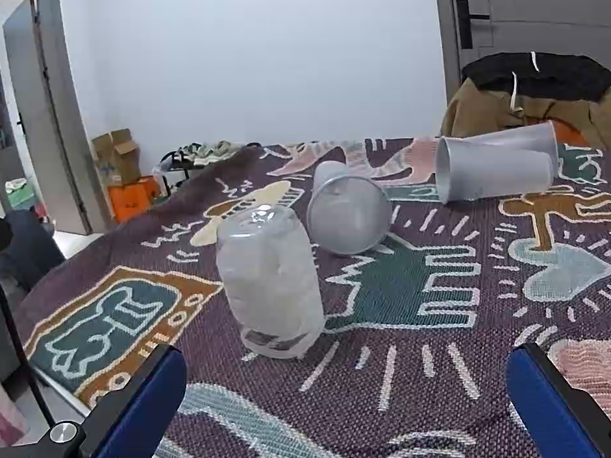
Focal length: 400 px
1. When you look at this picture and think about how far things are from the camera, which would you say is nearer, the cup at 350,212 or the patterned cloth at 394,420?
Pretty sure it's the patterned cloth.
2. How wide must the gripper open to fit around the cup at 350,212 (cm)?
My estimate is 8.4 centimetres.
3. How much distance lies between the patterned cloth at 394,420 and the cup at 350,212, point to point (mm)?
Close to 225 millimetres.
